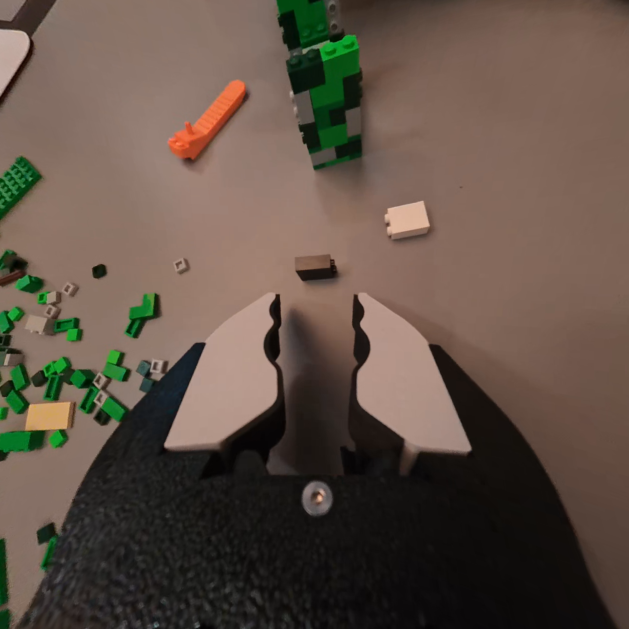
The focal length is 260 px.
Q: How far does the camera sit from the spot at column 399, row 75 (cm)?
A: About 17.6 cm.
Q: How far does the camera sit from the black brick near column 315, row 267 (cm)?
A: About 14.3 cm.
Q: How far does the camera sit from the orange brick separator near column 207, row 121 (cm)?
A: About 19.3 cm.
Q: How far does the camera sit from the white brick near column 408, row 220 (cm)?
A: About 14.5 cm.
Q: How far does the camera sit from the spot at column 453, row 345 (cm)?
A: About 13.4 cm.
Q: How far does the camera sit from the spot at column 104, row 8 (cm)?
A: About 25.8 cm.
